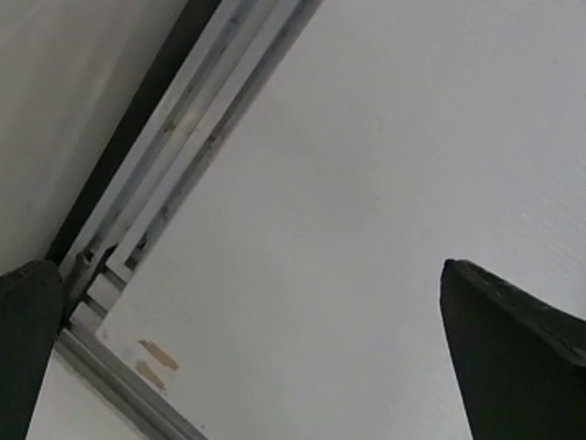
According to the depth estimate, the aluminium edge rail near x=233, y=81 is 36 cm from the camera.
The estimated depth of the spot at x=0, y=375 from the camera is 12 cm.
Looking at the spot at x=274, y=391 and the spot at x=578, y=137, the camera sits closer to the spot at x=578, y=137.
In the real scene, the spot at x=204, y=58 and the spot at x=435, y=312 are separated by 20 cm, point to point.
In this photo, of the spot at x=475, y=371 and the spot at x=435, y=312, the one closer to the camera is the spot at x=475, y=371.
